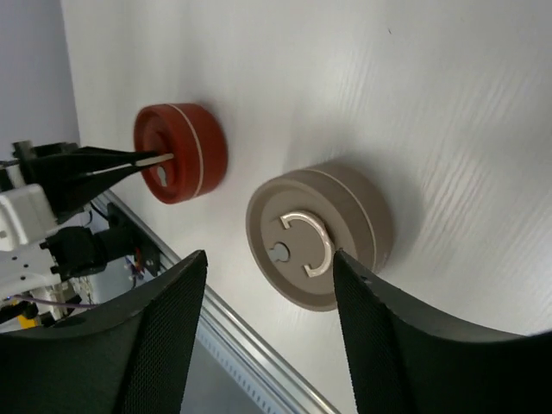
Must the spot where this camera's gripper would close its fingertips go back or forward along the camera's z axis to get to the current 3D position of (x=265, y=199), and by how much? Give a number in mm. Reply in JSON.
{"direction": "forward", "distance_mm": 135}

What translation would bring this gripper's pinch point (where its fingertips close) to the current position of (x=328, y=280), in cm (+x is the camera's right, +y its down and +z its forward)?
(4.4, 3.5, 11.3)

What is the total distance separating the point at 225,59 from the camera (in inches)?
14.00

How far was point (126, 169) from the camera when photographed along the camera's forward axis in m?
0.36

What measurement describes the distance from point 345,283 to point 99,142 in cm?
68.2

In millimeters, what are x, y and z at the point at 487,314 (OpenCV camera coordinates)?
(155, 77, 245)

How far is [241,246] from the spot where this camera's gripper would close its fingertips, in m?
0.29

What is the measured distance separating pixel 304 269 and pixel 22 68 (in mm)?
731

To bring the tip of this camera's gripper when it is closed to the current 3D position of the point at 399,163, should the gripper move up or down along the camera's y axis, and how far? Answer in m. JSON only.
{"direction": "up", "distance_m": 0.056}

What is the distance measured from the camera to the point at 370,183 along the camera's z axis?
276mm

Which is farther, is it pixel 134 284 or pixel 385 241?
pixel 134 284

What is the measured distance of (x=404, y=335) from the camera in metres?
0.07

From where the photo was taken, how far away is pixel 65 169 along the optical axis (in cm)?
30.6

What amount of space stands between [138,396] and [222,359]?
530 mm

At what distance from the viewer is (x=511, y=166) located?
0.21m

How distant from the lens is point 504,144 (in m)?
0.21

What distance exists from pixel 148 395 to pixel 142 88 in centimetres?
49.4

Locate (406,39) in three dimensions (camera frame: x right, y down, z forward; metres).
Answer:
(0.090, -0.117, 0.229)

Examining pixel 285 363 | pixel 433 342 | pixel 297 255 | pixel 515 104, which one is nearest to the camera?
pixel 433 342

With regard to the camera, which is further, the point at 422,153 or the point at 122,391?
the point at 422,153

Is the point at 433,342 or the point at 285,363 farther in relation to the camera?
the point at 285,363

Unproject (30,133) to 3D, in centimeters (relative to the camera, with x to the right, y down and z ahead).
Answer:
(-53.3, -16.7, 72.6)

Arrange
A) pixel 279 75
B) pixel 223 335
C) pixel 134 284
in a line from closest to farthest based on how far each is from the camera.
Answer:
pixel 279 75
pixel 223 335
pixel 134 284

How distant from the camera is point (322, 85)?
0.29m

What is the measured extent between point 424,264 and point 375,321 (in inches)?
7.81

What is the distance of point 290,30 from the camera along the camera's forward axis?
0.955ft

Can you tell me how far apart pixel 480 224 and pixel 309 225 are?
0.390 feet
